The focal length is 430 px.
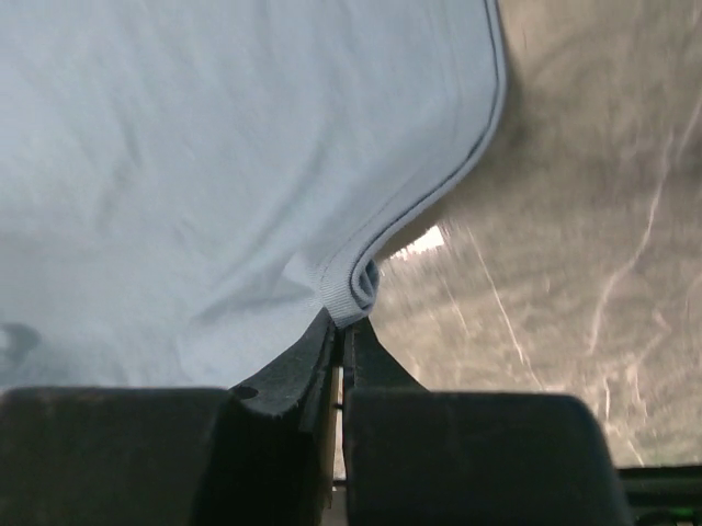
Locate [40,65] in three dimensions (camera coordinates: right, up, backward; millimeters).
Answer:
(-195, 120, -261)

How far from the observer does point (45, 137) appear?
281 millimetres

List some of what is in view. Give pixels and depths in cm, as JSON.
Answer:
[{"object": "rolled hem", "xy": [357, 287], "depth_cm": 13.7}]

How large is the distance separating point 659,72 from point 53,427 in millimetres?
217

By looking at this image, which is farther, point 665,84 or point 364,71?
point 364,71

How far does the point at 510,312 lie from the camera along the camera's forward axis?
0.228 meters

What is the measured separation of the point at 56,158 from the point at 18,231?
8.3 cm

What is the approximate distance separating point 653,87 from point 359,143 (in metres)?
0.128

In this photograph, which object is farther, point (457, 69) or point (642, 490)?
point (642, 490)

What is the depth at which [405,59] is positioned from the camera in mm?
197

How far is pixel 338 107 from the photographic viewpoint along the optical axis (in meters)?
0.215

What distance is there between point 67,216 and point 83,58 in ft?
0.365

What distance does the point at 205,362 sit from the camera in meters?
0.315

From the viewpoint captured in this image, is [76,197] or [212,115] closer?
[212,115]

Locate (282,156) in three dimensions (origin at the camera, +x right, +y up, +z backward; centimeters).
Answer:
(-4.2, 5.7, -23.4)

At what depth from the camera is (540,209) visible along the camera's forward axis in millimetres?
203

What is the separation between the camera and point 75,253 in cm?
31.5

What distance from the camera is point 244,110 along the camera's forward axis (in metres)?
0.231
